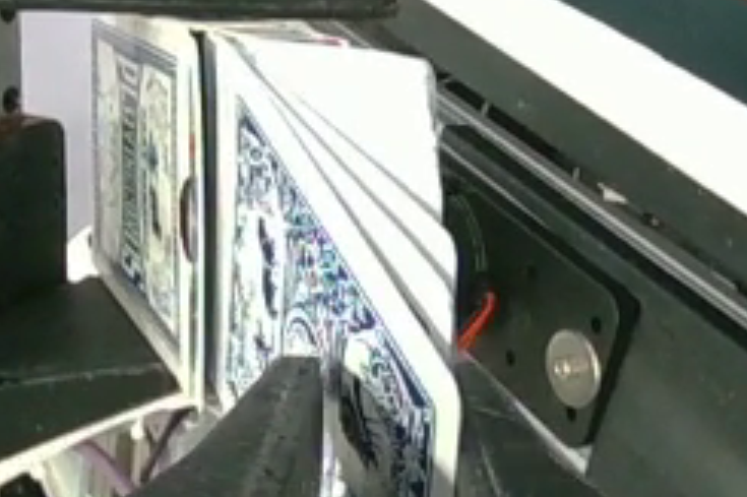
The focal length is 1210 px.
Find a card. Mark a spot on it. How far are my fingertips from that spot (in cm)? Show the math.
Where the fingertips would meet: at (378, 385), depth ≈ 14.9 cm
Card: at (147, 71), depth ≈ 21.8 cm
Forward = object depth - fingertip depth = 21.8 - 14.9 = 6.9 cm
Right of the fingertips ≈ -4.3 cm
Down from the fingertips ≈ -4.8 cm
Total distance = √(forward² + right² + down²) = √(6.9² + (-4.3)² + (-4.8)²) = 9.4 cm
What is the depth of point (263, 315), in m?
0.179
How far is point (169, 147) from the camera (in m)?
0.207
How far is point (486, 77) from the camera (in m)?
0.504
